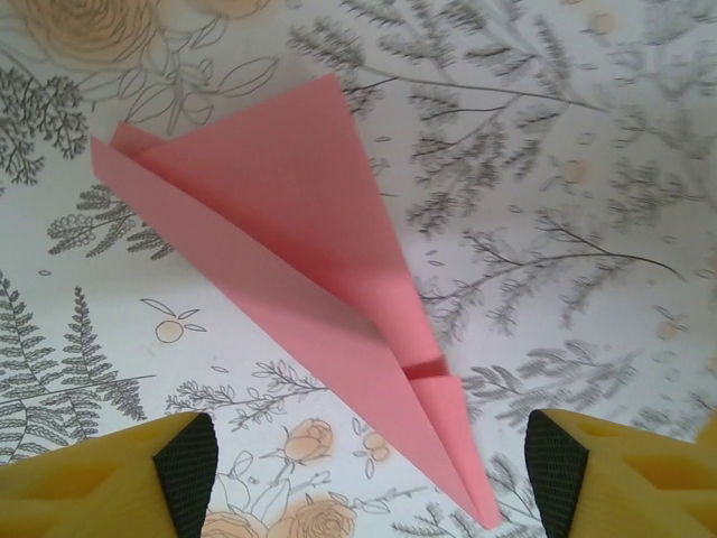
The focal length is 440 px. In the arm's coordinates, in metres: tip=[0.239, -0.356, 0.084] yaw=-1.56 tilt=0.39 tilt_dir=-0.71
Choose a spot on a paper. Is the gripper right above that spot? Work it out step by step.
Paper: at (272, 191)
Spot straight below the gripper: (322, 341)
Error right in the image ≈ -0.014 m
Error up in the image ≈ 0.052 m
Image right, in the arm's axes = (cos(yaw), sin(yaw)) = (cos(-1.56), sin(-1.56)) = (0.011, -1.000)
Image up, in the arm's axes = (-sin(yaw), cos(yaw)) = (1.000, 0.011)
Move = error right · image right + error up · image up = -0.014 · (0.011, -1.000) + 0.052 · (1.000, 0.011) = (0.052, 0.015) m
Target = tip + move = (0.239, -0.356) + (0.052, 0.015) = (0.291, -0.341) m
Distance to move = √(0.052² + 0.015²) = 0.054 m
Lined up (within 0.02 m)? 0.054 ≥ 0.02, so no
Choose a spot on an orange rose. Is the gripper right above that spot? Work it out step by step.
Orange rose: at (322, 518)
Spot straight below the gripper: (322, 341)
Error right in the image ≈ -0.002 m
Error up in the image ≈ -0.076 m
Image right, in the arm's axes = (cos(yaw), sin(yaw)) = (cos(-1.56), sin(-1.56)) = (0.011, -1.000)
Image up, in the arm's axes = (-sin(yaw), cos(yaw)) = (1.000, 0.011)
Move = error right · image right + error up · image up = -0.002 · (0.011, -1.000) + (-0.076) · (1.000, 0.011) = (-0.076, 0.001) m
Target = tip + move = (0.239, -0.356) + (-0.076, 0.001) = (0.163, -0.355) m
Distance to move = √((-0.076)² + 0.001²) = 0.076 m
Lined up (within 0.02 m)? 0.076 ≥ 0.02, so no
